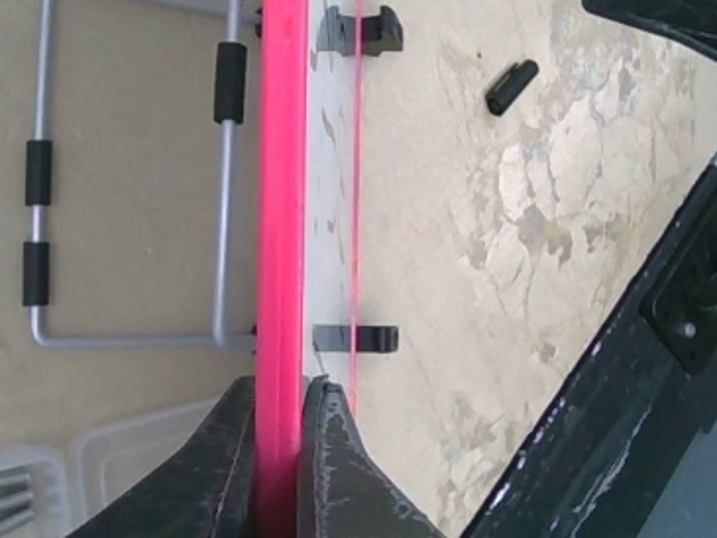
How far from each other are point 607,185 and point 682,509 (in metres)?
0.226

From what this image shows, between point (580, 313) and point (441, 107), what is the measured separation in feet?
0.530

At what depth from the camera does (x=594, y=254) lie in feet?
1.755

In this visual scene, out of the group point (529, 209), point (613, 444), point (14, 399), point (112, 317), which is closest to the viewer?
point (14, 399)

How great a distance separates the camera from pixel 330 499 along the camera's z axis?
0.299 ft

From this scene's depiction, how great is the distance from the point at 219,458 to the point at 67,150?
10.85 inches

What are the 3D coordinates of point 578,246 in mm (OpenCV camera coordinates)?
(135, -14, 526)

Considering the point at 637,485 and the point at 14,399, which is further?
the point at 637,485

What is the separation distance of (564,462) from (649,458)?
0.077 m

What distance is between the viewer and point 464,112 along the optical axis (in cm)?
47.3

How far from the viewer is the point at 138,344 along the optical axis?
363mm

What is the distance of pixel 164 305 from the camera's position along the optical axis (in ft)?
1.217

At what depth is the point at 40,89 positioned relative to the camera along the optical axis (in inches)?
13.37

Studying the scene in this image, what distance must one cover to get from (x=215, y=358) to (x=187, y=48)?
0.141m

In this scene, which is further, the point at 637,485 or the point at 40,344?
the point at 637,485

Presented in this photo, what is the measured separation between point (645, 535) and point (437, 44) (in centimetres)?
34.1

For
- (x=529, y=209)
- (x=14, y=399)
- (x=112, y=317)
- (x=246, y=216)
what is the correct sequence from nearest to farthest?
1. (x=14, y=399)
2. (x=112, y=317)
3. (x=246, y=216)
4. (x=529, y=209)

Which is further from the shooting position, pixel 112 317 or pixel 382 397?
pixel 382 397

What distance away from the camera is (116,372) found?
0.359 m

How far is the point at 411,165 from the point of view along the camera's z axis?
0.452 m

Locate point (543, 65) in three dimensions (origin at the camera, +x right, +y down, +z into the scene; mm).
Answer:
(110, -122, 508)

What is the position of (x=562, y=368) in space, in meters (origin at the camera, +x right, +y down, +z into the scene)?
(0.124, 0.060, 0.518)

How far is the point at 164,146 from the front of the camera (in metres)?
0.371
